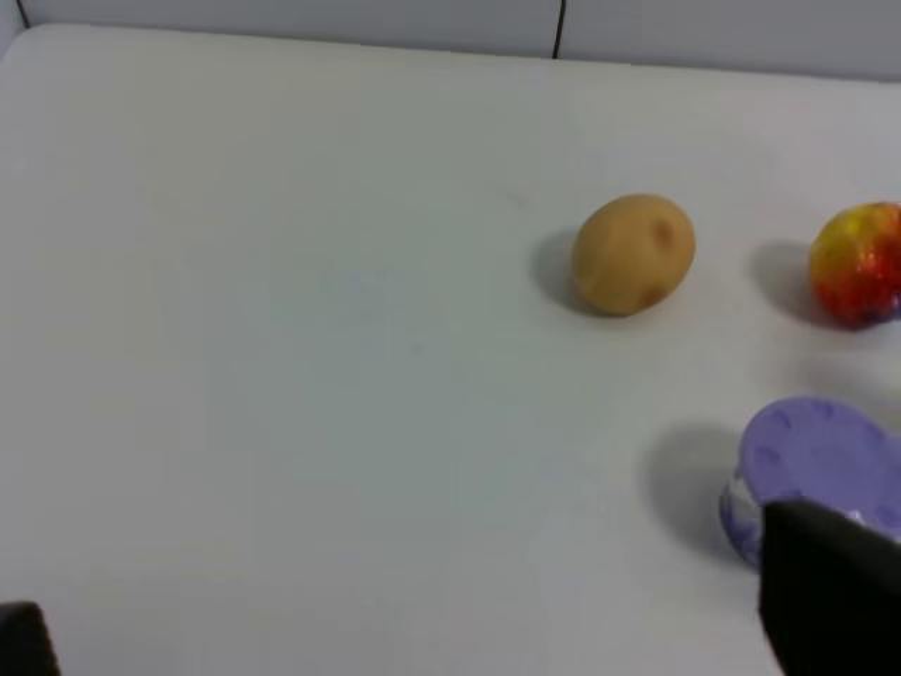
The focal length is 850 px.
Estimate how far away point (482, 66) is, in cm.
64.8
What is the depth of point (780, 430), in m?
0.34
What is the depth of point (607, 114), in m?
0.62
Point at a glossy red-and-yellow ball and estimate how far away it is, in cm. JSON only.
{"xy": [859, 262], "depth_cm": 43.1}
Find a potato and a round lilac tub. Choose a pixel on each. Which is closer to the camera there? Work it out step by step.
Potato: pixel (634, 254), depth ≈ 43.7 cm
Round lilac tub: pixel (817, 457), depth ≈ 33.1 cm
Depths: 33.1 < 43.7
Closer: round lilac tub
